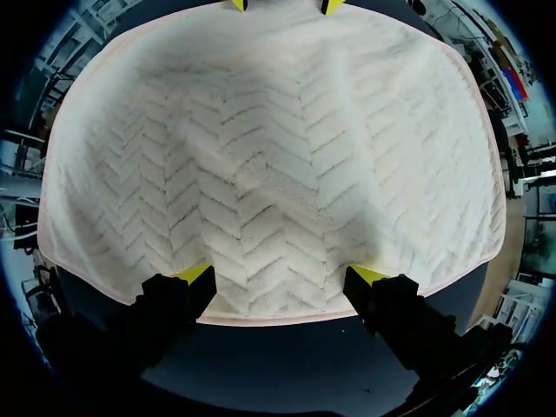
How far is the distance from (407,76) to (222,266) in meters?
0.226

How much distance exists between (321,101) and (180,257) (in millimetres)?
147

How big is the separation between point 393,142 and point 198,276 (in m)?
0.152

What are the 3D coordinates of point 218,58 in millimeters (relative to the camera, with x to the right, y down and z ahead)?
(-55, -129, 113)

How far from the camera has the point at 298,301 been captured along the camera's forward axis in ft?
0.358

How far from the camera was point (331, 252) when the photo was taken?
108 millimetres

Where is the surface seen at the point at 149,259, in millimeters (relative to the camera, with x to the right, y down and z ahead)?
(-103, 41, 111)

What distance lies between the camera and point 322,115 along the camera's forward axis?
0.110 metres

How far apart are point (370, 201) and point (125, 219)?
189 mm

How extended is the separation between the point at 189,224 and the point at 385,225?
0.428 ft

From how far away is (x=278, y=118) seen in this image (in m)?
0.110

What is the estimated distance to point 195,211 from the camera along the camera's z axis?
111 millimetres

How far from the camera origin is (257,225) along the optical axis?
111mm

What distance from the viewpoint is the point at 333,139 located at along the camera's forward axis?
0.359 feet

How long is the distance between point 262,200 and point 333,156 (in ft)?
0.170

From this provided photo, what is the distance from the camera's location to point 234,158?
0.111 m

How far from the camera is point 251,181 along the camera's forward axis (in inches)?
4.36

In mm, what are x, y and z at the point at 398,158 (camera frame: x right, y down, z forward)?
(83, -35, 109)
